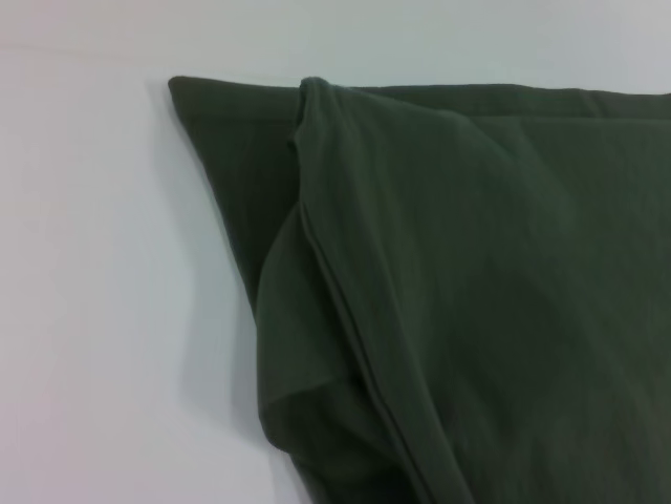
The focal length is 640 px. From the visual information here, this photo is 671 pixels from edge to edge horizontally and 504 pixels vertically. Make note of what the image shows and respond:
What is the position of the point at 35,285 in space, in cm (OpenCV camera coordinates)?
(-9.6, 1.0, 21.2)

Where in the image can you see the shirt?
[472,294]

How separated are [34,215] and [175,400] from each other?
0.083 metres

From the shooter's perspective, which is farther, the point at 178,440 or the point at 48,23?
the point at 48,23

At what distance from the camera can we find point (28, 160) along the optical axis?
0.774 feet

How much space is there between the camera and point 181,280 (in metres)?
0.230

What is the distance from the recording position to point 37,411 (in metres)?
0.191

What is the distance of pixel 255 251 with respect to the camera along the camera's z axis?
24.6 centimetres

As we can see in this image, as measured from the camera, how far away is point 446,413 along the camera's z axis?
237mm

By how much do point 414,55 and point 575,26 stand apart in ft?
0.474

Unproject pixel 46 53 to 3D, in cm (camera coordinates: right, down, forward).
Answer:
(-11.6, -8.4, 26.6)

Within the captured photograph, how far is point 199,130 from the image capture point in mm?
268

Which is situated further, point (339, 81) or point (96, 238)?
point (339, 81)

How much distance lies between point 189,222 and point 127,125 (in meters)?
0.051

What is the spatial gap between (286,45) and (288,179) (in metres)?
0.087

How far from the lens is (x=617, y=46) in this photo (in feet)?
1.412

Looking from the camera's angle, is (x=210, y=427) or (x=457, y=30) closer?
(x=210, y=427)

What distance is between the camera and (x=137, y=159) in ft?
0.826
